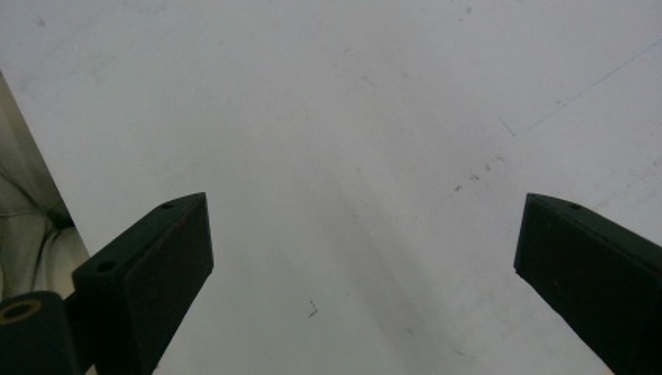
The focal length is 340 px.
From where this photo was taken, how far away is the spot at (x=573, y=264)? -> 3.0 in
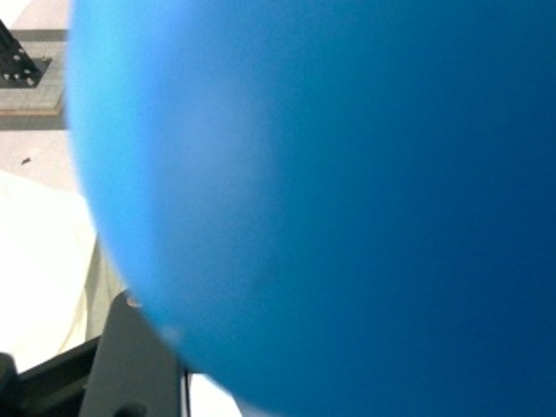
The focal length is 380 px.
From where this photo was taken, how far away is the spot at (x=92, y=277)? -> 15.8 in
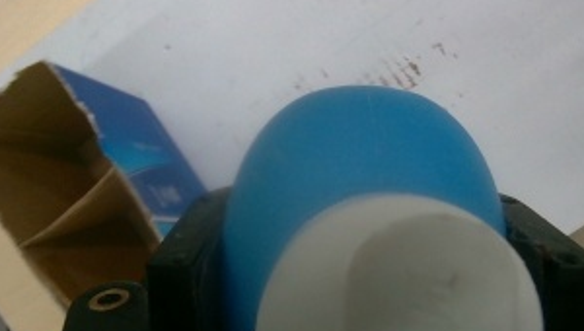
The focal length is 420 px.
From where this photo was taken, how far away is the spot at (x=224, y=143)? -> 18.4 in
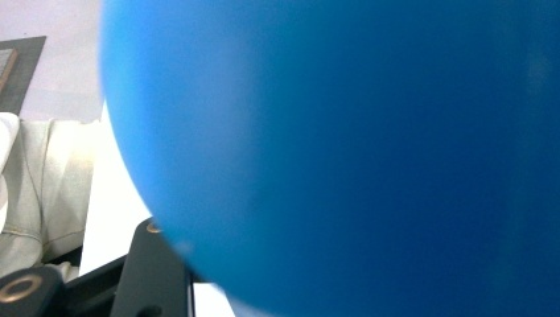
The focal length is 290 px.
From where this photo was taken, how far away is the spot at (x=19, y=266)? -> 11.2 in
